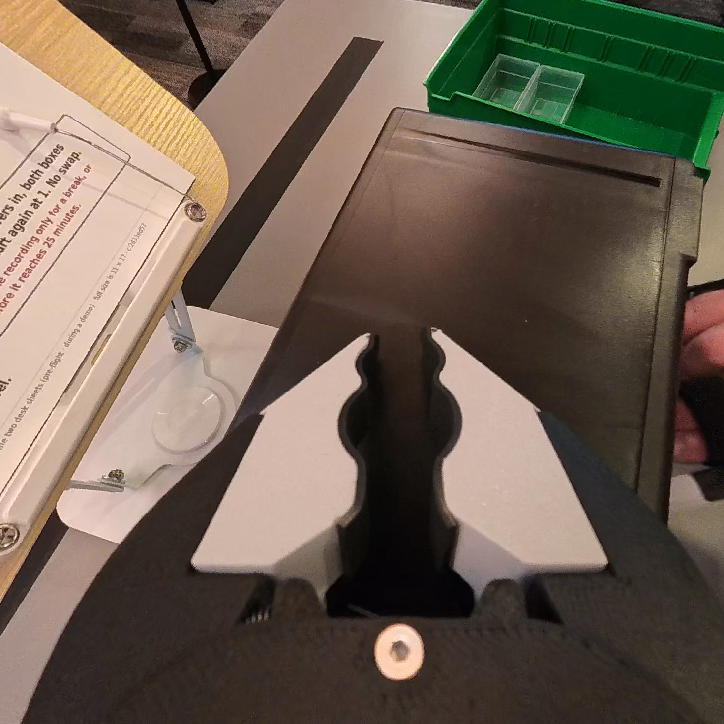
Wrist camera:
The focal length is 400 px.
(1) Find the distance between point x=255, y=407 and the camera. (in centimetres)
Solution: 15.6 centimetres
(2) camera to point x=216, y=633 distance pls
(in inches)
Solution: 2.2 inches
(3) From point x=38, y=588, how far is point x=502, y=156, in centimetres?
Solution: 46.6 centimetres
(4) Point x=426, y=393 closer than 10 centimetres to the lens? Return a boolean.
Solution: false
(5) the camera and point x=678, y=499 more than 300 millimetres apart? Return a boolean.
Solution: false
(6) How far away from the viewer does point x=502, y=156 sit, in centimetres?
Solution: 19.5 centimetres
